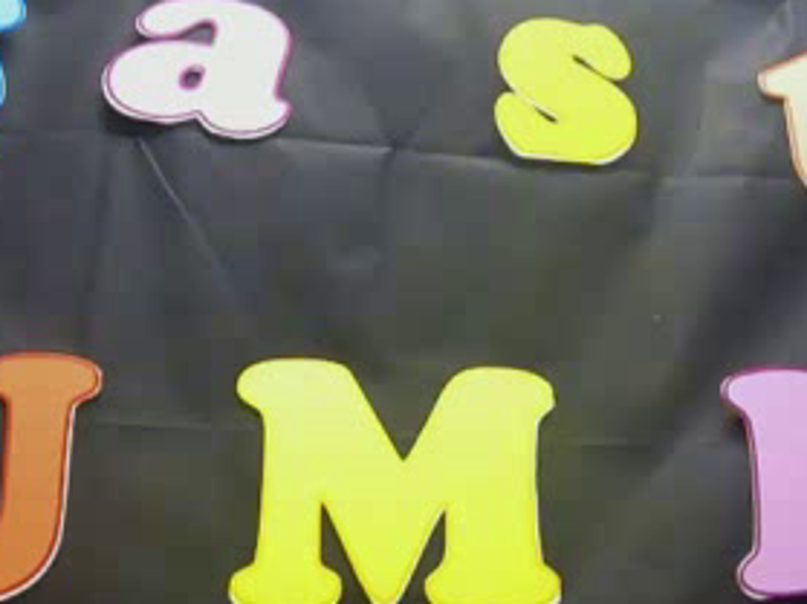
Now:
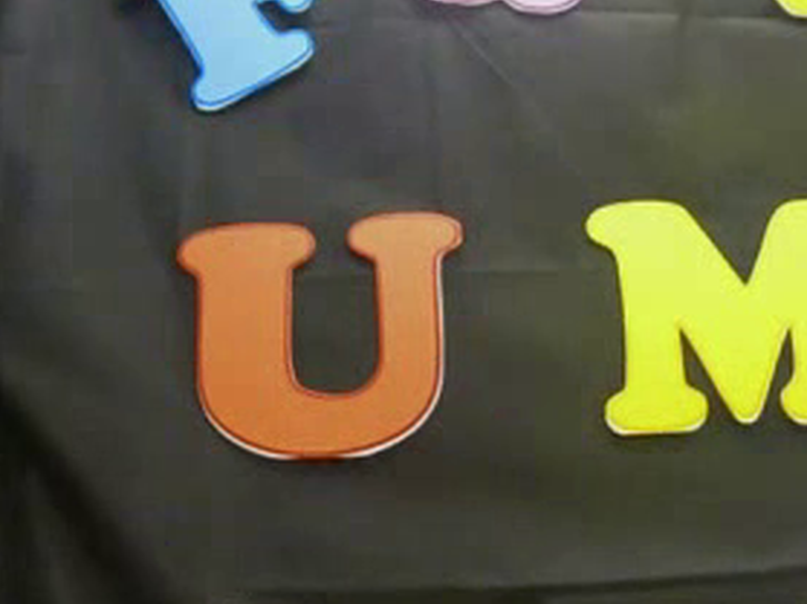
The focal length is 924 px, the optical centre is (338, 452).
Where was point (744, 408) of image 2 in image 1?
[383, 593]
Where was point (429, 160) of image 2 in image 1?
[83, 295]
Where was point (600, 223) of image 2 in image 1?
[252, 381]
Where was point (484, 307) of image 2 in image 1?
[116, 462]
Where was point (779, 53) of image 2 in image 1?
[494, 198]
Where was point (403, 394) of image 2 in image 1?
[21, 546]
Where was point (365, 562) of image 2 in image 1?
out of view
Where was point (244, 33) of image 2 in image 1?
out of view
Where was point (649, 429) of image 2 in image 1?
out of view
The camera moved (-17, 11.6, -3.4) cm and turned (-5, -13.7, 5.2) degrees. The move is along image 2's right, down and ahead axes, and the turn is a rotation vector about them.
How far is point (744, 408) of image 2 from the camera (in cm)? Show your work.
Same point in image 1: (383, 593)
Lens distortion: too large to triangulate
Estimated depth: about 92.6 cm
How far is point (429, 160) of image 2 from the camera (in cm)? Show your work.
Same point in image 1: (83, 295)
Lens distortion: too large to triangulate
Estimated depth: about 101.5 cm
